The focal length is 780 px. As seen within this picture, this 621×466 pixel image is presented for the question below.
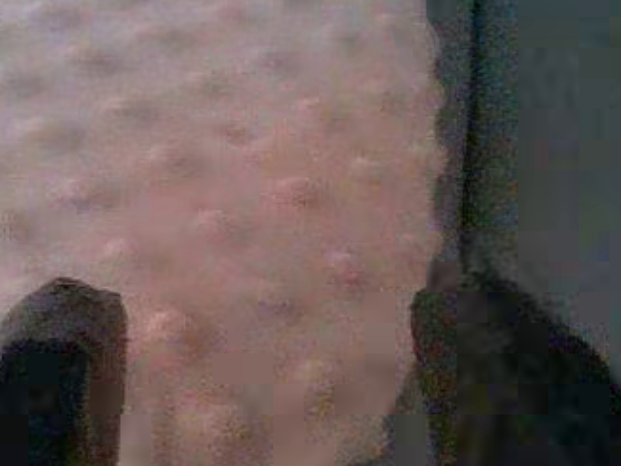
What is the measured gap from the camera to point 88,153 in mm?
166

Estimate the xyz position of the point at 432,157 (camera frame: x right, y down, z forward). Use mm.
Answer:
(30, -19, 202)

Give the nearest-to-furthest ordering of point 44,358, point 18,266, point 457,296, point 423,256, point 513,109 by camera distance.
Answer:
point 44,358, point 457,296, point 18,266, point 423,256, point 513,109

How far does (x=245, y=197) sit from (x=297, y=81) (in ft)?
0.143

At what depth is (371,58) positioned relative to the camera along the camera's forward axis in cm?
21.1

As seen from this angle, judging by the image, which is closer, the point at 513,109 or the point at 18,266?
the point at 18,266

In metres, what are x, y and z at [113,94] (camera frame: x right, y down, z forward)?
(-0.046, -0.033, 0.179)

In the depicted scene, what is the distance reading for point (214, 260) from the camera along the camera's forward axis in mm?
153

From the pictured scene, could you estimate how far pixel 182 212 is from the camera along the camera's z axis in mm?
161

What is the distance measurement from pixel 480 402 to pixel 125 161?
109 millimetres

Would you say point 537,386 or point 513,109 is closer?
point 537,386

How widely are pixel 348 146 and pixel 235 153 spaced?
0.029 m

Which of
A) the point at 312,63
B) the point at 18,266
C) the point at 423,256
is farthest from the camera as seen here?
the point at 312,63

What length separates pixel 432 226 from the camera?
18.2cm

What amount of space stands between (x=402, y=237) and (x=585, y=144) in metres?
0.162

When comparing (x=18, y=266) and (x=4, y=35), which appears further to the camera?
(x=4, y=35)

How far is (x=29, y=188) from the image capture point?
0.509 feet

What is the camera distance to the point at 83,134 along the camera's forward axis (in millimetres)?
169

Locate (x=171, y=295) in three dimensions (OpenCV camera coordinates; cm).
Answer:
(-2.6, 1.2, 14.2)

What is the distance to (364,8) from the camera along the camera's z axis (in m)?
0.217

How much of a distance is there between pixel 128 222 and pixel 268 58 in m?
0.066

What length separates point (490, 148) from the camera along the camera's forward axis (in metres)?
0.294
